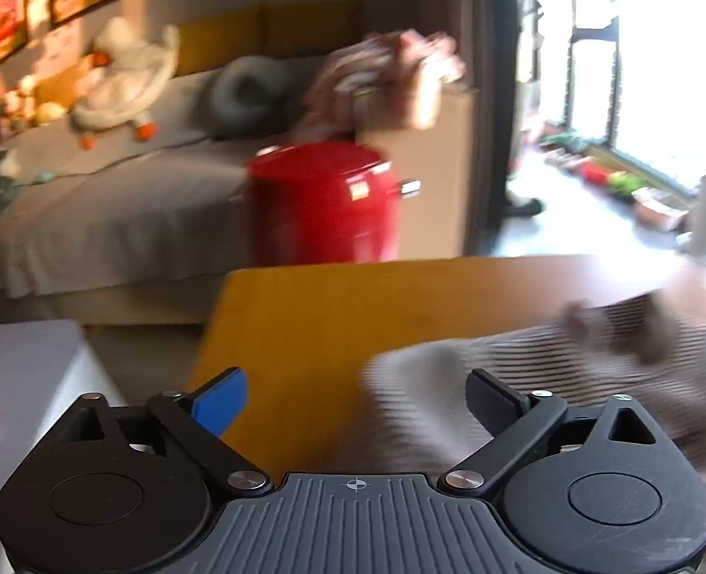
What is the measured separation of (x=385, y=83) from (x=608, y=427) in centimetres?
75.0

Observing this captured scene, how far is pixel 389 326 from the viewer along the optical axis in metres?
0.275

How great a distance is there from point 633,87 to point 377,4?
6.876 ft

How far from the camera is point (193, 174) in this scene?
0.857 m

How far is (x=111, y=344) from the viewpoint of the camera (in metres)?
0.998

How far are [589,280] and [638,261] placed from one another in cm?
10.1

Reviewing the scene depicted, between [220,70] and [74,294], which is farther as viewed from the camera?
[220,70]

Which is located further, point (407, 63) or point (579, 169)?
point (579, 169)

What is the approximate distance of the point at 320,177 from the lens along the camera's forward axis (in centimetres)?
50.1

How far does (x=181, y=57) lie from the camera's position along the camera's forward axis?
1.174m

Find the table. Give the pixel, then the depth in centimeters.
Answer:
(333, 313), 29.1 centimeters

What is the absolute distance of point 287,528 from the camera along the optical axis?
49 mm

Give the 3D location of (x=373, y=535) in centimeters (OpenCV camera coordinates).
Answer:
(0.3, 3.8, 4.8)

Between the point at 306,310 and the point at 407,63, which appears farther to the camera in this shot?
the point at 407,63

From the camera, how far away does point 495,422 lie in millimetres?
112

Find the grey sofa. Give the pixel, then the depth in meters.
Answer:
[87, 208], 0.815 meters

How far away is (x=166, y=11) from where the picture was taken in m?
1.107

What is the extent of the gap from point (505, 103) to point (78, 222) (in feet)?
4.631

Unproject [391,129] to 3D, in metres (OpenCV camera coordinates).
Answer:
(0.077, -0.320, 0.703)
